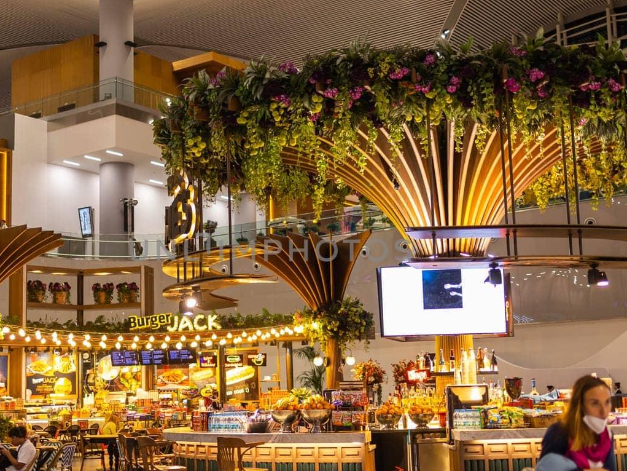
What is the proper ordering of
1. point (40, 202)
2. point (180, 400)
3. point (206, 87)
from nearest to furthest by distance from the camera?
point (206, 87)
point (180, 400)
point (40, 202)

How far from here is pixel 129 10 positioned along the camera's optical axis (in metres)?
25.5

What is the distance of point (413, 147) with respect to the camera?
8.63 metres

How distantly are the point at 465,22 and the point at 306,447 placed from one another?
20.9 metres

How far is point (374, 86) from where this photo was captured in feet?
24.9

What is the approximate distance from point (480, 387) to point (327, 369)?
173 inches

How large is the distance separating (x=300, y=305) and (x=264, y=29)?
11046 mm

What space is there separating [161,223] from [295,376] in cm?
1001

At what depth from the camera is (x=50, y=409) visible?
18.0 m

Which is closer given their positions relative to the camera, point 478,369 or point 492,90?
point 492,90

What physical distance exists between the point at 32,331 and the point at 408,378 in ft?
29.9

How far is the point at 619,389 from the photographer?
55.9 ft

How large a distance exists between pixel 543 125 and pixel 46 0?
2120 centimetres

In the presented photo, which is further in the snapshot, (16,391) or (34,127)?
(34,127)

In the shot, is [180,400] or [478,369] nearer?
[478,369]

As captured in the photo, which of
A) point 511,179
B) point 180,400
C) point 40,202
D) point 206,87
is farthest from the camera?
point 40,202

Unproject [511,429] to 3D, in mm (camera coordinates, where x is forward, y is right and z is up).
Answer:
(7475, 1689, -1660)

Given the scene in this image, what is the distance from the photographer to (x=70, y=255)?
21701mm

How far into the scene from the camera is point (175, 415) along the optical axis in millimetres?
15210

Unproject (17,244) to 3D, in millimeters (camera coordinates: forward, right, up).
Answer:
(12430, -4327, -130)

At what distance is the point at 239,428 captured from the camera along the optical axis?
7998 millimetres

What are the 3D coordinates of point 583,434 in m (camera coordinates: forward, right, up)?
(3.67, 1.13, -0.83)

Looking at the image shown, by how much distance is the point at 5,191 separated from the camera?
23.5 metres
